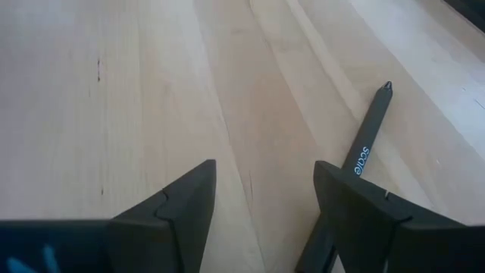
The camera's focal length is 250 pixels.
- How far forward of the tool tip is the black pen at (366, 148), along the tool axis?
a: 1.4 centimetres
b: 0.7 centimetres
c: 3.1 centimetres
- c
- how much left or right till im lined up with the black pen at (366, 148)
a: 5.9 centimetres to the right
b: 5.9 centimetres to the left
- a
